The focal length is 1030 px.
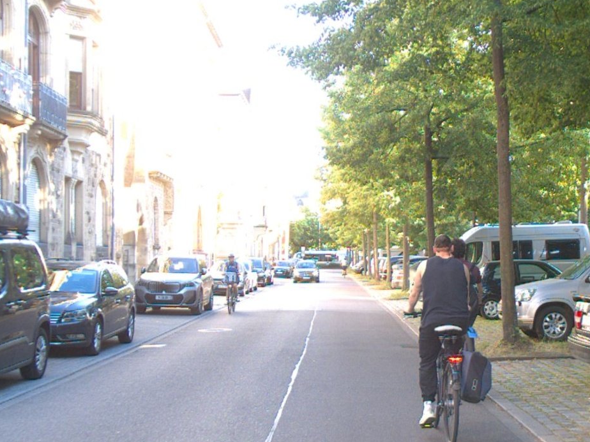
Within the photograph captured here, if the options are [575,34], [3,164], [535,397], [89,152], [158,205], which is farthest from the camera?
[158,205]

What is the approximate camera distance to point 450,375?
28.4ft

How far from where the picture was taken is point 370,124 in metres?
27.8

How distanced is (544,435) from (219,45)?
60798 millimetres

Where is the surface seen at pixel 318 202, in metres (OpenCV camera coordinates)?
(1.51, -1.13, 65.55)

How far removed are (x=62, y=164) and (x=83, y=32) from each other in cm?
387

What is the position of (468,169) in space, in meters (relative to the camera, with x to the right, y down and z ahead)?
(4.88, -1.38, 28.75)

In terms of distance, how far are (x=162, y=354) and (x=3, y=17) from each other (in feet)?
37.5

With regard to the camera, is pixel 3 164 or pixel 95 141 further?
pixel 95 141

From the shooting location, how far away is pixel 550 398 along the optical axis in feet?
36.6

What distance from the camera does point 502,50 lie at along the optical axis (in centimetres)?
1690

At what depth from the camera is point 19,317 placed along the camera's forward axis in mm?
12547

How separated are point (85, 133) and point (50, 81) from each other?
104 inches

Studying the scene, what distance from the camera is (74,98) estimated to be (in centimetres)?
3242

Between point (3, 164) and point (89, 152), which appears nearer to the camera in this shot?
point (3, 164)

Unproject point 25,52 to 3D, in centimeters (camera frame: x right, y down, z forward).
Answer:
(-658, -393, 2602)

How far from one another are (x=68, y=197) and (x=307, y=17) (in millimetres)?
17639

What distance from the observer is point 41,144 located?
2753cm

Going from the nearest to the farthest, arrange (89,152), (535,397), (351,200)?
1. (535,397)
2. (89,152)
3. (351,200)

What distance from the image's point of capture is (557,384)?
1264 cm

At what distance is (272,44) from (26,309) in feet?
24.9

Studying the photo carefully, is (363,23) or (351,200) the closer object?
(363,23)

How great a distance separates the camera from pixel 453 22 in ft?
54.5
